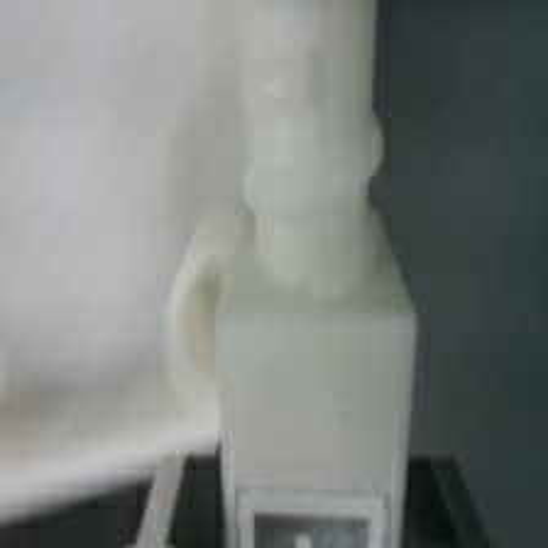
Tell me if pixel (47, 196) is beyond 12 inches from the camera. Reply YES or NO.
NO
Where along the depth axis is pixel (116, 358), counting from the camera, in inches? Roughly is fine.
~7 inches
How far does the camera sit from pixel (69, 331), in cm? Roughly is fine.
~18 centimetres
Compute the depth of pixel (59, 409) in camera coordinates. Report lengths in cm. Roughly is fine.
~19 centimetres
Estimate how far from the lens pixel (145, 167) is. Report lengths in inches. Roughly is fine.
~6 inches
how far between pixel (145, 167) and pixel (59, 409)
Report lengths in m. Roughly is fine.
~0.08 metres
